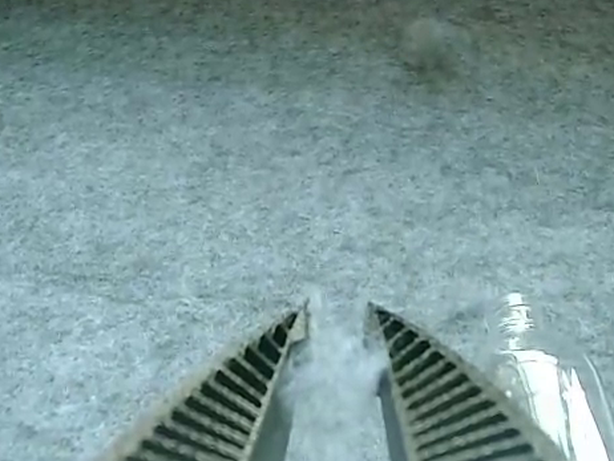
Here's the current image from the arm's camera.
<question>How far is the spot at pixel <370, 116> from where the picture was taken?
A. 304mm
B. 587mm</question>
<answer>A. 304mm</answer>
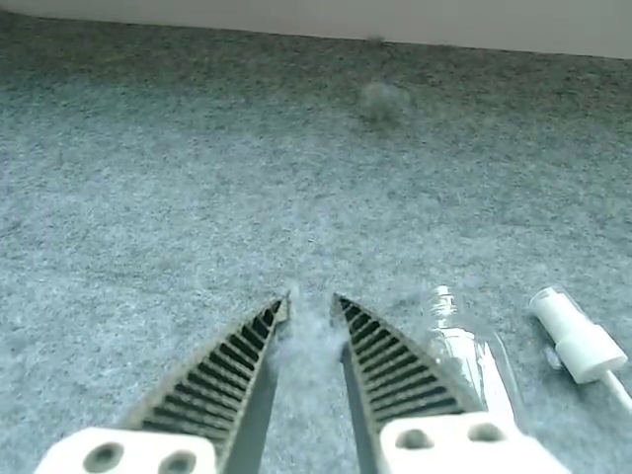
<question>How far is the spot at pixel <209, 270> from where the picture was taken?
A. 242mm
B. 139mm</question>
<answer>A. 242mm</answer>
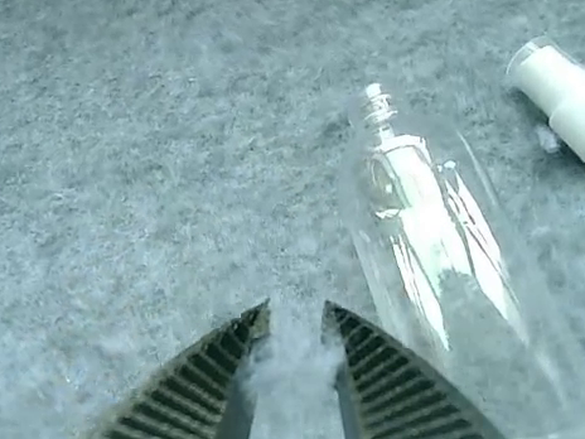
<question>How far is the spot at pixel <556, 363> from where the picture was taken?
A. 157mm
B. 303mm</question>
<answer>A. 157mm</answer>
